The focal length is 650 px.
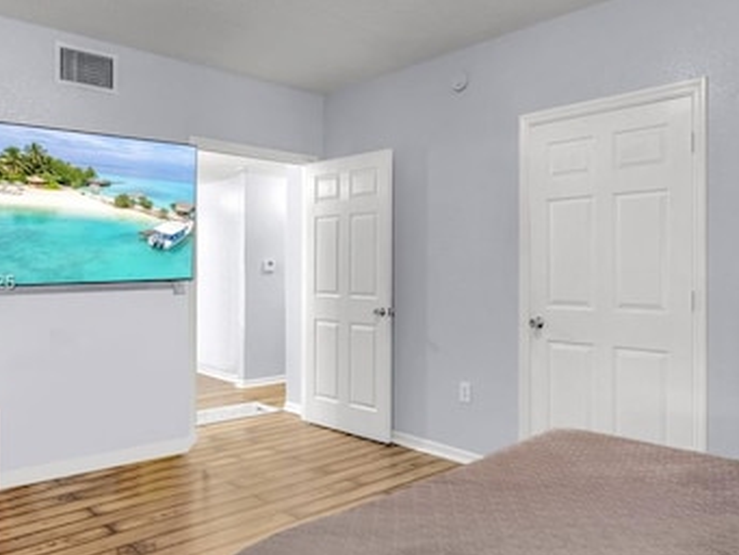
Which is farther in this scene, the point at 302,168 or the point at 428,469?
the point at 302,168

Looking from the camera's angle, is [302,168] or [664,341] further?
[302,168]

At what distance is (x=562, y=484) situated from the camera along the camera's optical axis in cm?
173

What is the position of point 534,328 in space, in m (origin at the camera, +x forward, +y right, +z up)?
(3.64, 0.95, -0.29)

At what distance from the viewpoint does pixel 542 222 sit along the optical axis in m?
3.60

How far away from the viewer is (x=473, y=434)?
4.01 m

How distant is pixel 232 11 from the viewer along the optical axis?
3.56 m

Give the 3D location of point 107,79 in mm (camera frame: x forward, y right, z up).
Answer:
(4109, -1550, 1189)

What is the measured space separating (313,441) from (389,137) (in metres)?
2.18

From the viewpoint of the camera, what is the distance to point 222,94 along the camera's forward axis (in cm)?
462

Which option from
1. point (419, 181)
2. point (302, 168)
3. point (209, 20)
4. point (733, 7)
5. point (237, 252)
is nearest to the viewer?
point (733, 7)

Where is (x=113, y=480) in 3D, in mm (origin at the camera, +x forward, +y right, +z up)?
(3846, -1425, -1147)

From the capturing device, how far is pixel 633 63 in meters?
3.17

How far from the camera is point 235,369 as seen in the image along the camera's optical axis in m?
7.19

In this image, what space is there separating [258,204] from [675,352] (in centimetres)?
501

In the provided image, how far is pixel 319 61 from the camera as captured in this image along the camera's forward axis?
434cm

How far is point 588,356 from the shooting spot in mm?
3380

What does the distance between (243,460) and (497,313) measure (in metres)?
1.84

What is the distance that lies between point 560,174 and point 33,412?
3203 mm

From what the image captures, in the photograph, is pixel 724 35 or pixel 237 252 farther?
pixel 237 252

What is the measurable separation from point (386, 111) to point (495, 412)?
220 centimetres

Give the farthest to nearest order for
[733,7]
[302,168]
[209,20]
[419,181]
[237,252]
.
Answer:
[237,252], [302,168], [419,181], [209,20], [733,7]

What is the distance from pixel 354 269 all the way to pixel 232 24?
1.81 m
